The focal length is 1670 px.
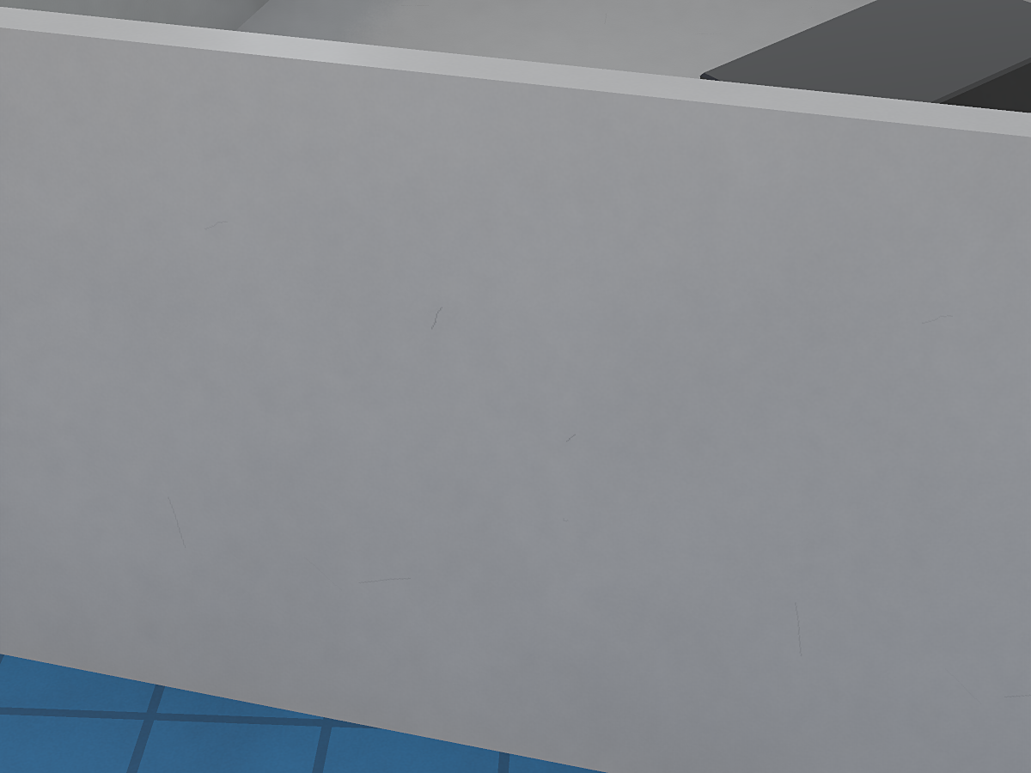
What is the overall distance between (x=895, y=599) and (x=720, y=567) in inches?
1.43

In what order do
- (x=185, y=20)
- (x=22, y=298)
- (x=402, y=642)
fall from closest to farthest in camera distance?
(x=22, y=298), (x=402, y=642), (x=185, y=20)

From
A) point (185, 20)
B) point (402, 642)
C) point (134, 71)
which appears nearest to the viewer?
point (134, 71)

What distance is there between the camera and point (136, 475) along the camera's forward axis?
37.8 cm

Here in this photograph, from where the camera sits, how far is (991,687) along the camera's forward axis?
13.67 inches

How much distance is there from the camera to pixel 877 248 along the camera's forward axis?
30.1 cm

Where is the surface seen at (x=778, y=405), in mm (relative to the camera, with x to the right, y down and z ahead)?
(51, 4, 324)

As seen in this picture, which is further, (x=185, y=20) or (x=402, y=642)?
(x=185, y=20)

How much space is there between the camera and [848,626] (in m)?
0.349

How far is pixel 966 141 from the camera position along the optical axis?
28.6 centimetres

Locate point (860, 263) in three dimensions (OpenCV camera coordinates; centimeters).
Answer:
(6.3, -2.2, 30.3)

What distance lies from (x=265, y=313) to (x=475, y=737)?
0.118 meters

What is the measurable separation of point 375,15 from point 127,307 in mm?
469

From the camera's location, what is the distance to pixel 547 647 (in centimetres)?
37.4

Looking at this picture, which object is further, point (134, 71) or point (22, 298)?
point (22, 298)

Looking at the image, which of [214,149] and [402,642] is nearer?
[214,149]

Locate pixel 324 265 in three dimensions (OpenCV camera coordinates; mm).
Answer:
(-38, -24, 334)

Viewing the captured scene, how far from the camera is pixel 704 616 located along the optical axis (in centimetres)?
35.7

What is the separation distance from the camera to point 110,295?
1.156 feet

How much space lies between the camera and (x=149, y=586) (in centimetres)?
39.7

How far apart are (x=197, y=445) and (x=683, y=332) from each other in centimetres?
11.6

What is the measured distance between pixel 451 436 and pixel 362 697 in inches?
3.30

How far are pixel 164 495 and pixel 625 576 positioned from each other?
10.7 centimetres
